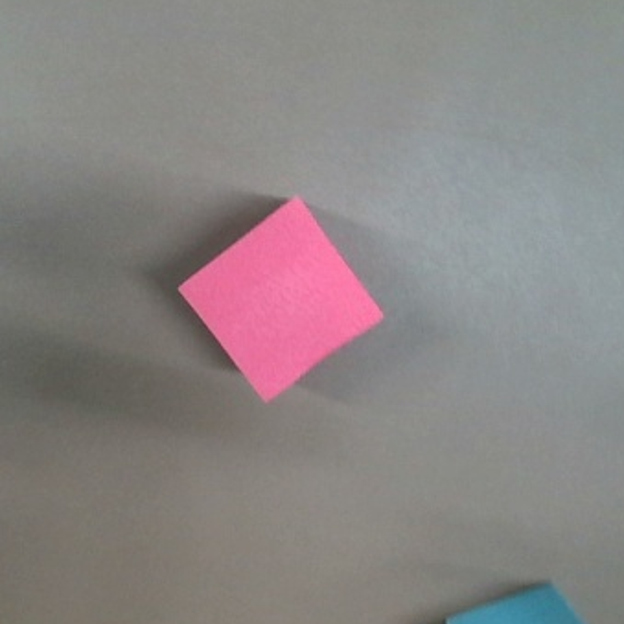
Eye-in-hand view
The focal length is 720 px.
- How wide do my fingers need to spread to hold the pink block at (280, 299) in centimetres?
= 5.8
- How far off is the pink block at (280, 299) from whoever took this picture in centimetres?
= 28.4
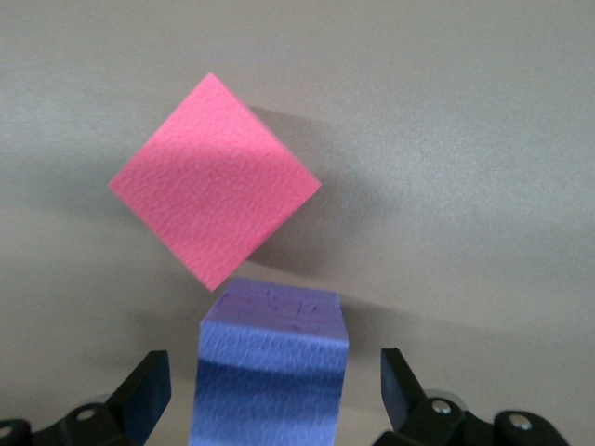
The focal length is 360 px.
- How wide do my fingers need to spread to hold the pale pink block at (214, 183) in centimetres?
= 5.9
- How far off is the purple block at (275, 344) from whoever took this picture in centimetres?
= 13.5
